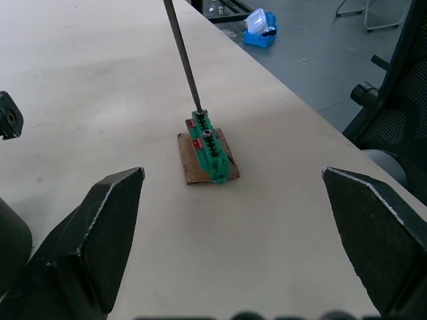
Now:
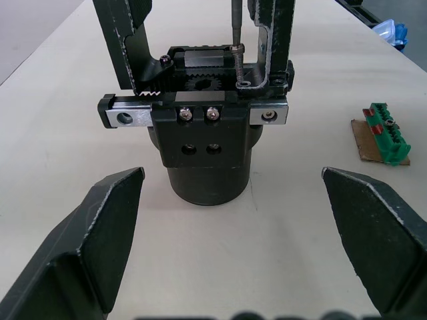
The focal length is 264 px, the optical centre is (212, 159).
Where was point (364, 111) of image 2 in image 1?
[187, 122]
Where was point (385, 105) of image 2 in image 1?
[206, 112]
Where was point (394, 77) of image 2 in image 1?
[229, 72]
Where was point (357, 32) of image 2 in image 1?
[197, 27]
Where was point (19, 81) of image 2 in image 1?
out of view
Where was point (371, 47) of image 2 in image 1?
[209, 41]
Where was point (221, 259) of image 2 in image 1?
out of view
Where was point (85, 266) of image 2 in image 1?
on the gripper
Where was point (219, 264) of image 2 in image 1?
out of view
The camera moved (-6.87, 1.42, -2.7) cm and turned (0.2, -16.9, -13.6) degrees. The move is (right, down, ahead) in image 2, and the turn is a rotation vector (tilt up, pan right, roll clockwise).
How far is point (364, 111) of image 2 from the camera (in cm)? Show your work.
Same point in image 1: (187, 122)
Lens distortion: small
Without the rotation = (187, 122) rotated by (-0.2, 16.9, 13.6) degrees = (275, 127)
Parallax in x = 275 - 364 = -89 px
Pixels from centre = 275 - 212 = 63 px
Depth = (focal length * move right - pixels from centre * move ahead) / parallax = (264 * (-6.87) - 63 * (-2.7)) / (-89) = (-1813.68 - (-170.1)) / (-89) = -1643.58 / (-89) = 18.5 cm
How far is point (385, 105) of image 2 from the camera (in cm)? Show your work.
Same point in image 1: (206, 112)
Lens distortion: small
Without the rotation = (206, 112) rotated by (-0.2, 16.9, 13.6) degrees = (297, 120)
Parallax in x = 297 - 385 = -88 px
Pixels from centre = 297 - 212 = 85 px
Depth = (focal length * move right - pixels from centre * move ahead) / parallax = (264 * (-6.87) - 85 * (-2.7)) / (-88) = (-1813.68 - (-229.5)) / (-88) = -1584.18 / (-88) = 18.0 cm
